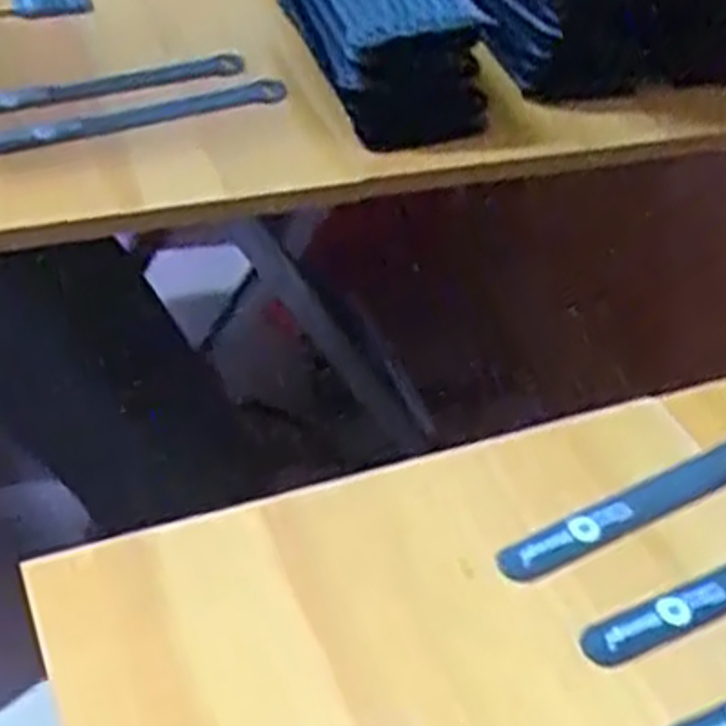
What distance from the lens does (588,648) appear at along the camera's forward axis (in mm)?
425

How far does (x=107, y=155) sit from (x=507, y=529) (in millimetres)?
358

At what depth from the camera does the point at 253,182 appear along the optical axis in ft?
2.118

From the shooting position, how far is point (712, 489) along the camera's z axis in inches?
19.68

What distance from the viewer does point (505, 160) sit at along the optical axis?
2.302 ft

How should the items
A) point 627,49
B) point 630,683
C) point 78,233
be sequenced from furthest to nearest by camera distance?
point 627,49 > point 78,233 > point 630,683

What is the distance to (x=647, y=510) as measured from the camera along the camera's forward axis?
0.483m

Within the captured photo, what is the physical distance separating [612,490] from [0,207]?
36.6 centimetres

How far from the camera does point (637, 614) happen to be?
0.437m

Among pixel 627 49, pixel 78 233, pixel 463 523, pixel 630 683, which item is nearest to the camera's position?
pixel 630 683

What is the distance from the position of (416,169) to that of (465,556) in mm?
300

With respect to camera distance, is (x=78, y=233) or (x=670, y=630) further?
(x=78, y=233)

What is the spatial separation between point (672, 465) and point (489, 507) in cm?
9.3

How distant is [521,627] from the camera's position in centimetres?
43.1

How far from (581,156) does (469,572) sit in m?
0.370

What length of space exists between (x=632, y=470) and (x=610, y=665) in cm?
10.2

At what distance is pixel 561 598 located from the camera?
443 mm

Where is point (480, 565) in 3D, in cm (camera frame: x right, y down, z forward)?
(4.8, 8.2, 45.1)

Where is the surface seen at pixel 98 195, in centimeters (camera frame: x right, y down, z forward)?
(-14.4, -9.2, 61.4)

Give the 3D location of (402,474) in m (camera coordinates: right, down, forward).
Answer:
(0.017, 0.048, 0.482)

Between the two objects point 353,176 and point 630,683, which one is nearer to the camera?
point 630,683

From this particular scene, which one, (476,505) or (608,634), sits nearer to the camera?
(608,634)

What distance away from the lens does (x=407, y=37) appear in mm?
676
